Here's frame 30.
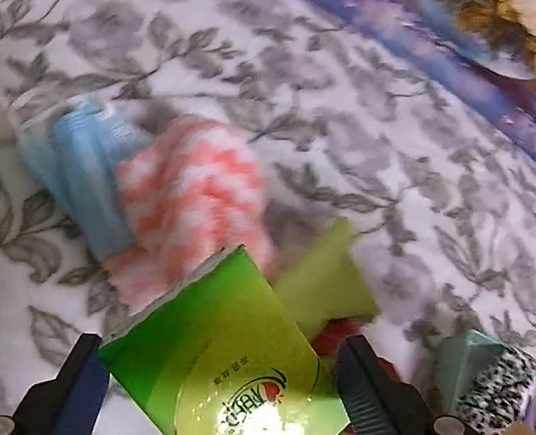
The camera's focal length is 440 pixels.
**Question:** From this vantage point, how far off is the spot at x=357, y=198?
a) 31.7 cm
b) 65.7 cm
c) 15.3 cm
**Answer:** a) 31.7 cm

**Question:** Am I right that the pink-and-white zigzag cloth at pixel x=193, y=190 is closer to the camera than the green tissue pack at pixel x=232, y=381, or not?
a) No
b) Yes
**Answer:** a) No

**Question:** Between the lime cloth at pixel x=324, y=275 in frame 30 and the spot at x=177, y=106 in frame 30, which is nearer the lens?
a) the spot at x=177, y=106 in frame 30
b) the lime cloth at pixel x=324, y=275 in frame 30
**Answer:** b) the lime cloth at pixel x=324, y=275 in frame 30

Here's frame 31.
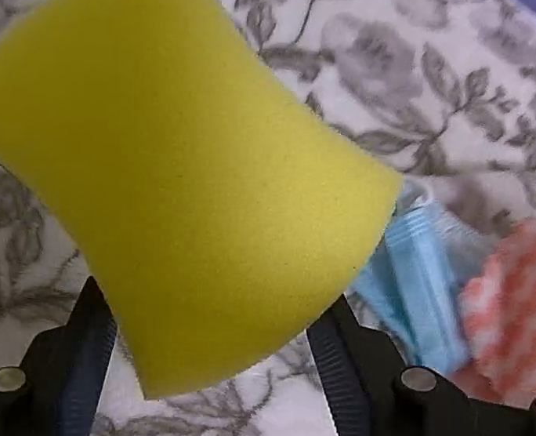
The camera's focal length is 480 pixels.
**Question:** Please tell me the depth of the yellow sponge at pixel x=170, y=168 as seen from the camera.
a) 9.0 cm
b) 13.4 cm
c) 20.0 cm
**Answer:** a) 9.0 cm

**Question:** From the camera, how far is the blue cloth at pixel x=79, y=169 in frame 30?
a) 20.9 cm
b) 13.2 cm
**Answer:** a) 20.9 cm

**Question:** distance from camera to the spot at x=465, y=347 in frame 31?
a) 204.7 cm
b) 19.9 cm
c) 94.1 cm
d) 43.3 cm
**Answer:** b) 19.9 cm

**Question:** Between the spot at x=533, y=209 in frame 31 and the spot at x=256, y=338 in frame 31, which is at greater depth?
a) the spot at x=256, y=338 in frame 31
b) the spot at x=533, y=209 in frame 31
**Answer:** b) the spot at x=533, y=209 in frame 31

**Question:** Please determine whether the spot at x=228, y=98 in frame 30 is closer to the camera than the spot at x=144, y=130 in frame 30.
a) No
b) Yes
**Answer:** a) No

